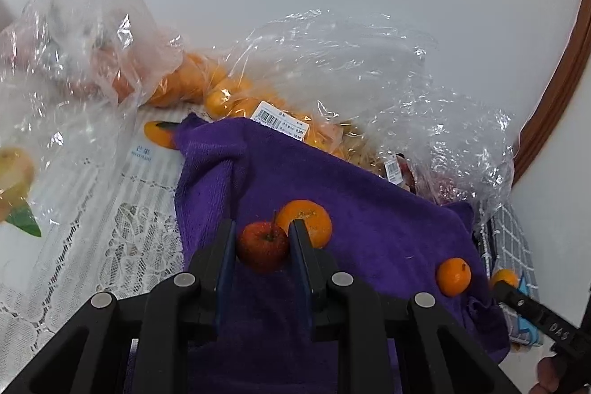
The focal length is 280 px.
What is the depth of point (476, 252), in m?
0.259
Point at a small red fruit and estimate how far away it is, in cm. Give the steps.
Location: (262, 243)
Edge pixels: (241, 230), (284, 261)
Size in pixels = sqrt((284 - 241)**2 + (261 - 230)**2) = 53 px
Actual size ~ 2.2 cm
Depth = focal length * actual size / size in pixels = 280 * 2.2 / 53 = 11.6 cm
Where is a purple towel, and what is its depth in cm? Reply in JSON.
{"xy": [262, 374], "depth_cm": 11.2}
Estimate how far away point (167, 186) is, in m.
0.194
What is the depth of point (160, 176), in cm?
19.9
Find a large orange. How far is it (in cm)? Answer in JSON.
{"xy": [319, 225], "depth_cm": 18.3}
